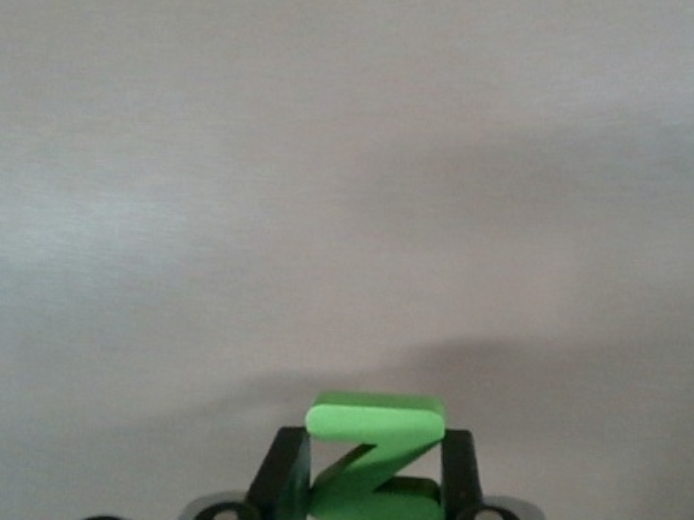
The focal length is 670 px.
Tell me the distance from the camera to the point at 198,35. Report lengths in cm. A rough figure will do. -> 20
Q: distance between the point at 586,191 and the desk located at 377,73 in cm? A rough figure will do. -> 7
What distance separates the point at 586,191 from the camera in cm? A rough figure will do. -> 19
What distance separates the desk located at 377,73 from the camera in cm? A rough figure will do. -> 20
need distance the point at 532,243 to the point at 126,374
Report lengths in cm. A rough figure will do. -> 13
Estimate the real-world distance between the point at 198,35 and the point at 76,21. Report lengths in cm. A rough figure will do. -> 4
